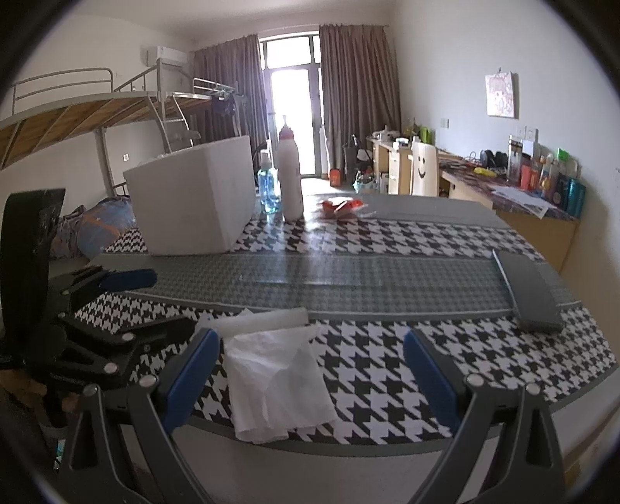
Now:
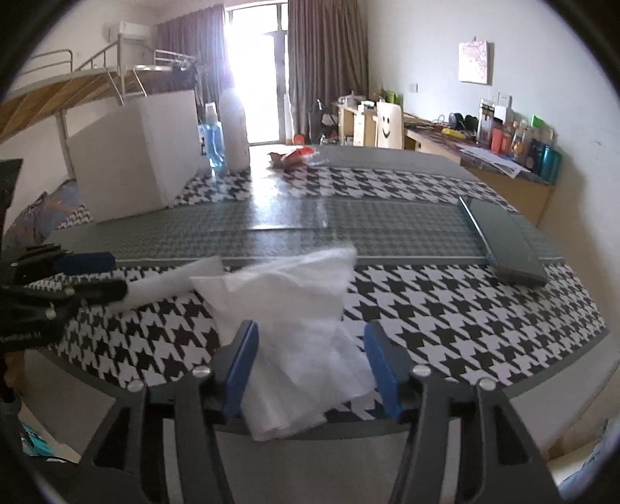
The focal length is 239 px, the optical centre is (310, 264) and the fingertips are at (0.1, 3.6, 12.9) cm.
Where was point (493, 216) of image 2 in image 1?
[521, 269]
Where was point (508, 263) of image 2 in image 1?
[530, 313]
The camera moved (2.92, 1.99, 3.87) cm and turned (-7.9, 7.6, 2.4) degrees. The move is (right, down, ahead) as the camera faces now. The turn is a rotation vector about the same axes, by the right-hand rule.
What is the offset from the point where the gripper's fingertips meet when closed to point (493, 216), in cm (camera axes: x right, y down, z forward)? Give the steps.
Match in image 1: (521, 269)
Lens distortion: too large to triangulate
Depth by eye: about 22.6 cm
Right of the camera: about 22.6 cm
Down from the camera: about -5.9 cm
From the fingertips = (right, down, depth) - fingertips = (22.6, -5.9, 22.6) - (0.1, 3.6, 12.9) = (22.5, -9.5, 9.7) cm
Between the fingers? no
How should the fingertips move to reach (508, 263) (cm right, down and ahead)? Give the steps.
Match in image 1: (530, 313)
Lens distortion: too large to triangulate
Depth by eye: about 16.1 cm
Right of the camera: about 18.1 cm
Down from the camera: about -0.1 cm
From the fingertips = (right, down, depth) - fingertips = (18.1, -0.1, 16.1) - (0.1, 3.6, 12.9) = (18.0, -3.7, 3.2) cm
Between the fingers? no
